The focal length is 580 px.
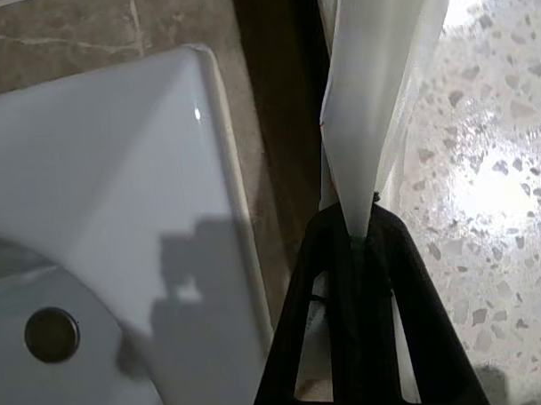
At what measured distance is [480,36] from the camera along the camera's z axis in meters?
0.146

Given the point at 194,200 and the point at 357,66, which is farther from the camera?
the point at 194,200

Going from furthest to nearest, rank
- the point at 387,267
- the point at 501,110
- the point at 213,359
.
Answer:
1. the point at 213,359
2. the point at 501,110
3. the point at 387,267

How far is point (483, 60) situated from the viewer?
0.480 feet

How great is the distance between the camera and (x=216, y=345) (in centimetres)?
42.0

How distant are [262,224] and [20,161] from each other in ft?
0.624

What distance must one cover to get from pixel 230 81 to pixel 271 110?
0.127 feet

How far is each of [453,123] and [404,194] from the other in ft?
0.072

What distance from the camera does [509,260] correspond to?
14.4 centimetres

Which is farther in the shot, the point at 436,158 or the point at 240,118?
the point at 240,118

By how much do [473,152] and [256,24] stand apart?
335 millimetres

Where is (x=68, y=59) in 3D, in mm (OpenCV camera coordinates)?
(-156, -111, 472)

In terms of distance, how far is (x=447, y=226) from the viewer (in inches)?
5.79

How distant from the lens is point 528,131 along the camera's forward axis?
0.472 ft

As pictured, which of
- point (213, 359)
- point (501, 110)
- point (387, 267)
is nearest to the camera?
point (387, 267)

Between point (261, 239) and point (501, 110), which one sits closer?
point (501, 110)

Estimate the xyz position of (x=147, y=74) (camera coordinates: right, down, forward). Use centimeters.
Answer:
(-8.8, -9.3, 43.8)

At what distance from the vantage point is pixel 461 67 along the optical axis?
147mm

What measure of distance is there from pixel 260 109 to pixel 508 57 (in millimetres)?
311

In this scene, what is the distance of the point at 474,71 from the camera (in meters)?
0.147

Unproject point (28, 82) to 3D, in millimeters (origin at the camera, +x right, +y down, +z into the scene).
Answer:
(-189, -94, 476)

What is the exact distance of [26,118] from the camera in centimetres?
45.3

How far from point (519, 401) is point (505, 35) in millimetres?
93
